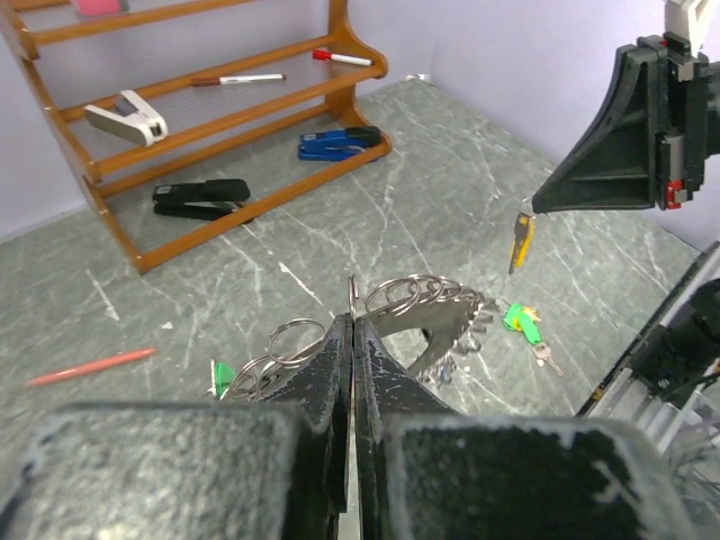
### Is pixel (383, 244) at less than 170 cm from the camera? (Y/N)
Y

### what is distance of pixel (672, 291) to the camera
(Unit: cm)
71.5

### how about pixel (503, 314), is it farther than 100 cm from the camera
(Y/N)
N

### how far between pixel (383, 244) and pixel (233, 187)
(Unit: cm)
24.6

### How far is pixel (162, 104) from where the picture was taken, in cm?
63.6

